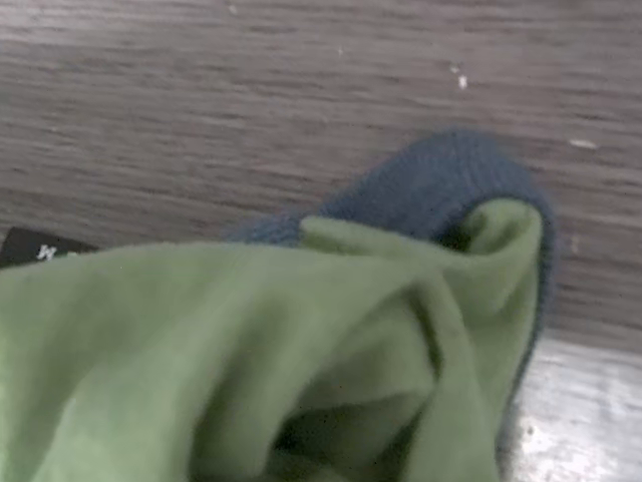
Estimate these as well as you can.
How far is the surface at x=391, y=94 from where the picture was taken in inches? Answer in JSON.
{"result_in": 4.6}
Compute the depth of the surface at x=223, y=140 in camera coordinates. (in inches) Answer in JSON.
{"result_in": 5.2}
I'd like to know the distance between the surface at x=223, y=140 and the surface at x=76, y=19. (in inches) Answer in JSON.
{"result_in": 1.6}
From where this photo was taken, how far away is the surface at x=447, y=36 in inches? Answer in JSON.
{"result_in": 4.4}
Estimate how far from the lens the surface at x=290, y=194 is. (in inches) Answer in JSON.
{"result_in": 5.1}
